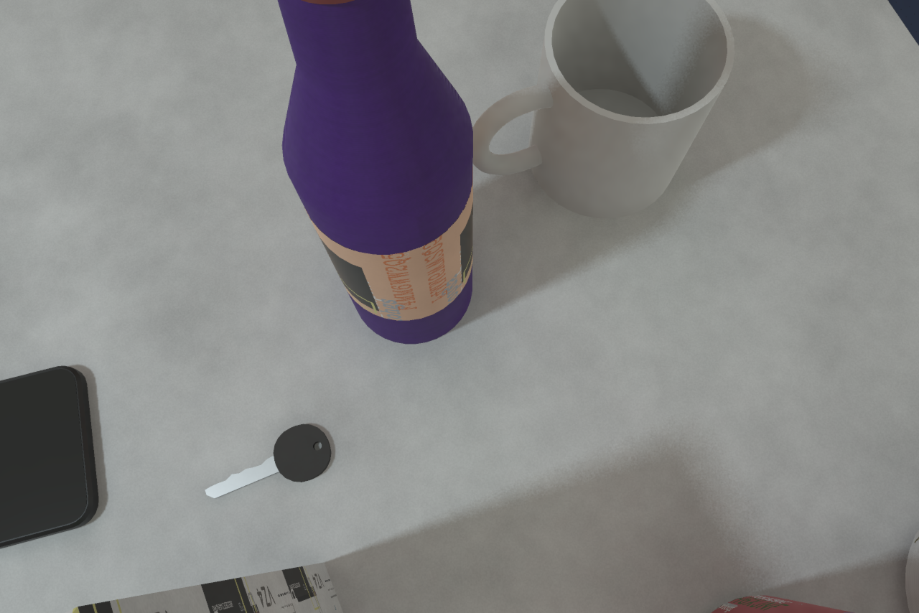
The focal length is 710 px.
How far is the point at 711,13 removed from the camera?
0.298 metres

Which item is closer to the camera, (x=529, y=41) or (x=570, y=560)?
(x=570, y=560)

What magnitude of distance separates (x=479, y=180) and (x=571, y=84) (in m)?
0.070

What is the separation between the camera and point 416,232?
0.733ft

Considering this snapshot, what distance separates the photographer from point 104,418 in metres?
0.335

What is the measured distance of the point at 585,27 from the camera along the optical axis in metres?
0.331

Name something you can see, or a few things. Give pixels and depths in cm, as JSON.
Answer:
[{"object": "mug", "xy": [618, 77], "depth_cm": 37.1}]

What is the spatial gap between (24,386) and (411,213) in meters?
0.234

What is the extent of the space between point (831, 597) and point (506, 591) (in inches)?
5.53

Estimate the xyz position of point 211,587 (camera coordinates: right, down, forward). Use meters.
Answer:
(-0.062, 0.070, 0.176)

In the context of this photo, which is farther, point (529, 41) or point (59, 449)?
point (529, 41)

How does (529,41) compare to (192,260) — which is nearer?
(192,260)

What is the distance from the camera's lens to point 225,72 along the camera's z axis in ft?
1.292

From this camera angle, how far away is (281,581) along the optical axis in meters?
0.237

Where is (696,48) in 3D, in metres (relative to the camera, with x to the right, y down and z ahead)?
(0.107, -0.116, 0.319)

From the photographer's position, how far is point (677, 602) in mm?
307

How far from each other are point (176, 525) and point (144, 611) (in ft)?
0.647

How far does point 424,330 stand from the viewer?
32.5cm
